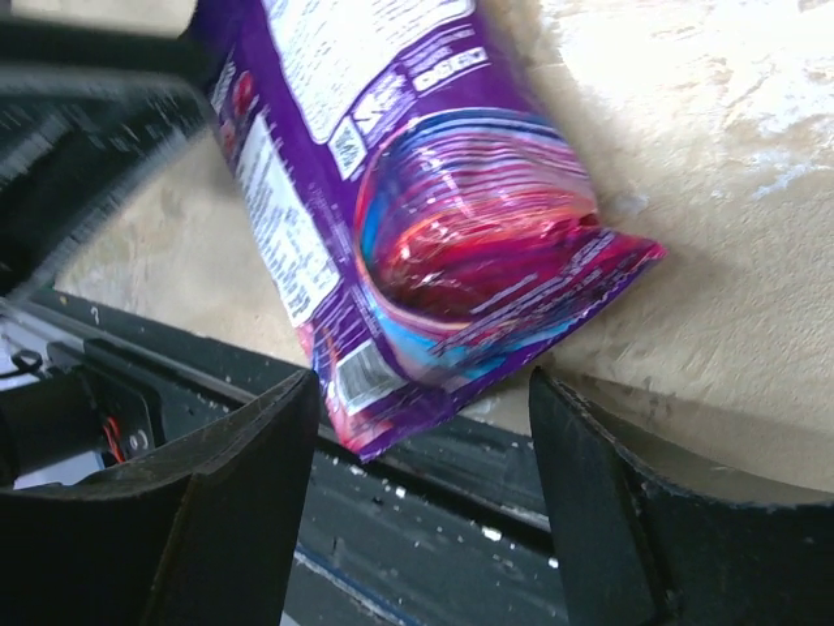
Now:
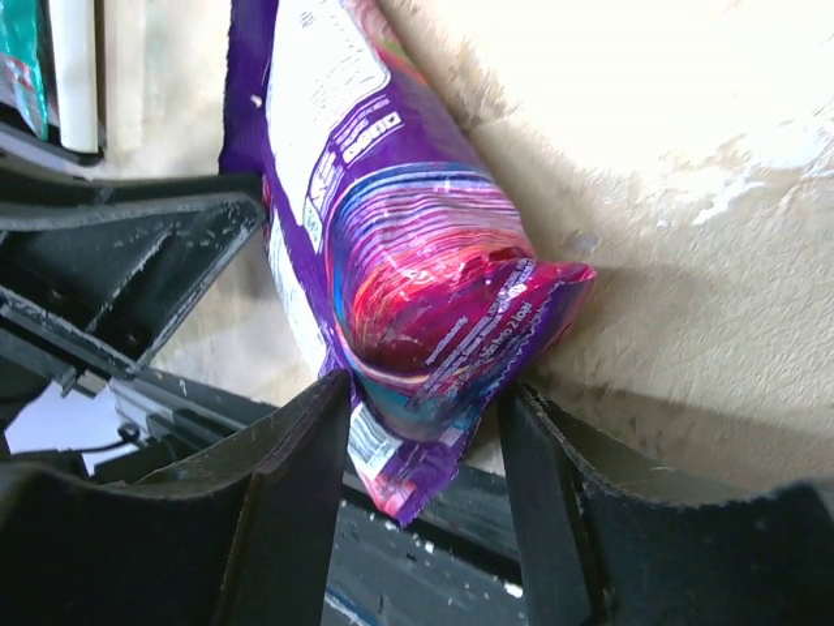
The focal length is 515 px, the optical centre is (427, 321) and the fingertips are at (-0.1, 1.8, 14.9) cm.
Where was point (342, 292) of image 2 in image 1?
[379, 227]
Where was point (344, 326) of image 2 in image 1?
[372, 262]
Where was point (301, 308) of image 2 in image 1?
[300, 235]
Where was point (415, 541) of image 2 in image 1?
[384, 486]
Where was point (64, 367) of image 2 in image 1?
out of view
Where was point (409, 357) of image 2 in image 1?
[453, 303]
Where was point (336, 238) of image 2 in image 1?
[389, 169]
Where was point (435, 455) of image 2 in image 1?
[429, 400]
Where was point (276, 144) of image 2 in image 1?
[297, 41]
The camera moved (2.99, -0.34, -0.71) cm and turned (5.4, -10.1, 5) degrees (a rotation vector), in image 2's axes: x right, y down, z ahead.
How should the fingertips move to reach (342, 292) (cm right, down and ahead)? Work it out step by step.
In image 1: (379, 227)
Lens distortion: small
Without the rotation = (379, 227) rotated by (-5.4, 10.1, -5) degrees = (464, 277)
Shift in x = 464 − 342 = 122 px
Pixels from centre = 464 − 427 = 37 px
Depth = (focal length × move right − pixels from centre × move ahead) ÷ shift = (515 × 2.99 − 37 × (-0.71)) ÷ 122 = (1539.85 − (-26.27)) ÷ 122 = 1566.12 ÷ 122 = 12.8 cm
Right of the camera = (x − centre x) × depth ÷ focal length = (342 − 427) × 12.8 ÷ 515 = -2.1 cm
Down from the camera = (y − centre y) × depth ÷ focal length = (292 − 321) × 12.8 ÷ 515 = -0.7 cm
Offset = (right, down, depth) − fingertips = (-2.1, -0.7, 12.8) − (-0.1, 1.8, 14.9) = (-2.0, -2.5, -2.1) cm
Between the fingers? no
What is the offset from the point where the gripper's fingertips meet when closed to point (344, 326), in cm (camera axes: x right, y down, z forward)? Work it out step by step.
In image 1: (372, 262)
Lens distortion: small
Without the rotation = (372, 262) rotated by (-5.4, 10.1, -5) degrees = (460, 312)
Shift in x = 460 − 344 = 116 px
Pixels from centre = 460 − 427 = 33 px
Depth = (focal length × move right − pixels from centre × move ahead) ÷ shift = (515 × 2.99 − 33 × (-0.71)) ÷ 116 = (1539.85 − (-23.43)) ÷ 116 = 1563.28 ÷ 116 = 13.5 cm
Right of the camera = (x − centre x) × depth ÷ focal length = (344 − 427) × 13.5 ÷ 515 = -2.2 cm
Down from the camera = (y − centre y) × depth ÷ focal length = (326 − 321) × 13.5 ÷ 515 = 0.1 cm
Offset = (right, down, depth) − fingertips = (-2.2, 0.1, 13.5) − (-0.1, 1.8, 14.9) = (-2.1, -1.7, -1.4) cm
Between the fingers? no
